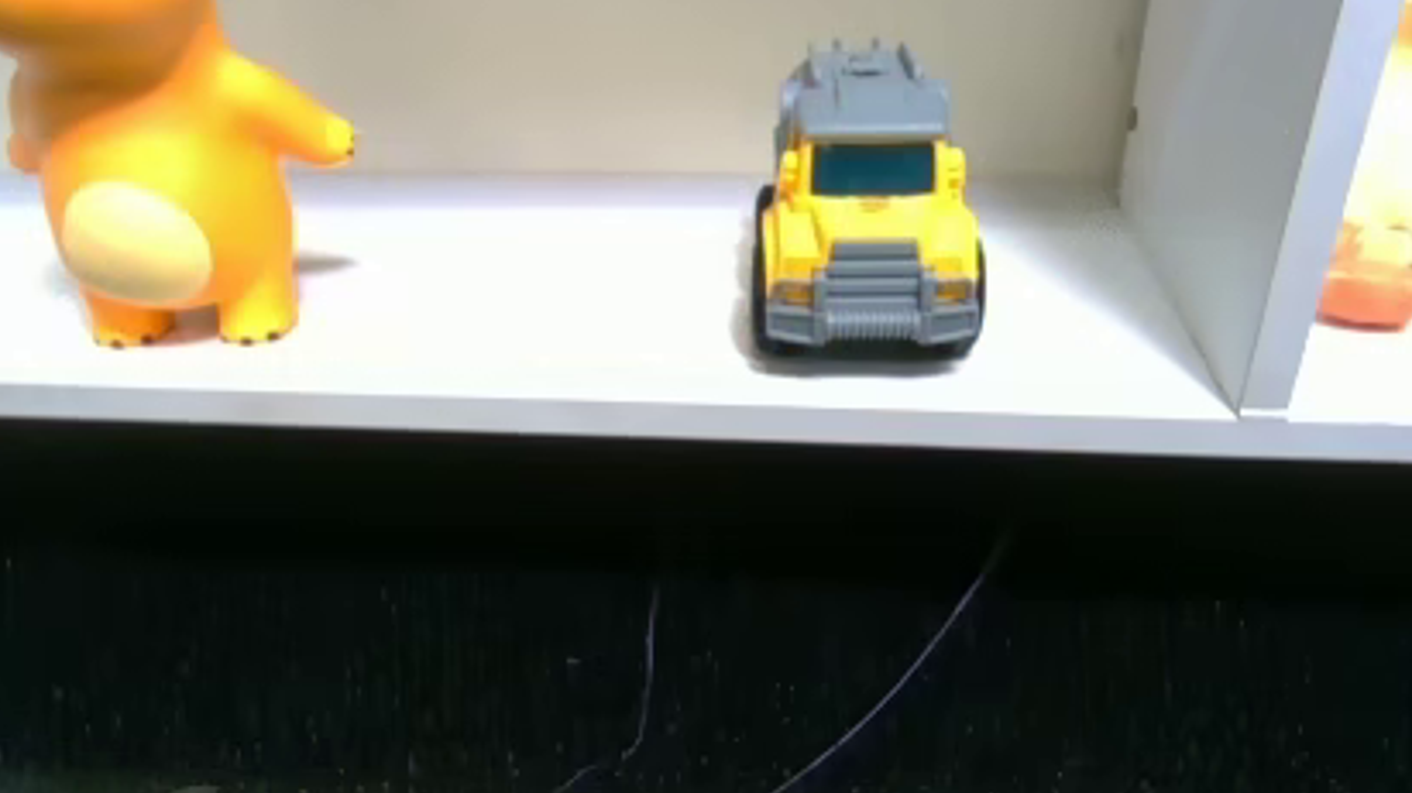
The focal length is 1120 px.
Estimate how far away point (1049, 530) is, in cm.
42.0
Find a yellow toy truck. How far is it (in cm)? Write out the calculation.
Position in the image: (864, 221)
Edge pixels: (757, 200), (963, 200)
Apparent size = 963 - 757 = 206 px
Physical size: about 5.5 cm
Distance from the camera = focal length * physical size / apparent size = 1120 * 5.5 / 206 = 29.9 cm
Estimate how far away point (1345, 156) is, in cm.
25.3
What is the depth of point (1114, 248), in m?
0.382
